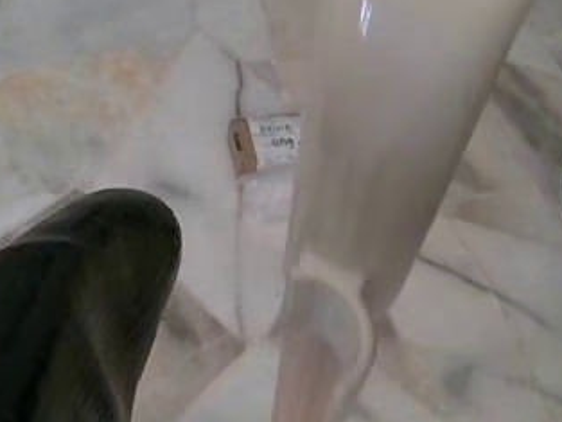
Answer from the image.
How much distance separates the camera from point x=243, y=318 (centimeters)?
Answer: 87.6
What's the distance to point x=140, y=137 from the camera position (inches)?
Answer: 40.0
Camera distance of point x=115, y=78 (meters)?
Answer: 1.075
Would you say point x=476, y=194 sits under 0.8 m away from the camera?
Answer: nope
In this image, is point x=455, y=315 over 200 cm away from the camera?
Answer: nope
